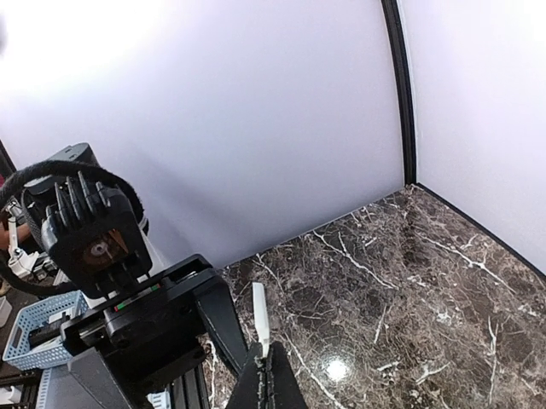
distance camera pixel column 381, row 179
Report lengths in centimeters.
84.2 centimeters

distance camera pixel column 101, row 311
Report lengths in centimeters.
13.7 centimeters

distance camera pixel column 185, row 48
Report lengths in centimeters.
53.3 centimeters

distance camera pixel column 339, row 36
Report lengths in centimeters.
60.8 centimeters

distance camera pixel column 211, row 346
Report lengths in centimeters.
55.4 centimeters

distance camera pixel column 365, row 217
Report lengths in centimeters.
75.4 centimeters

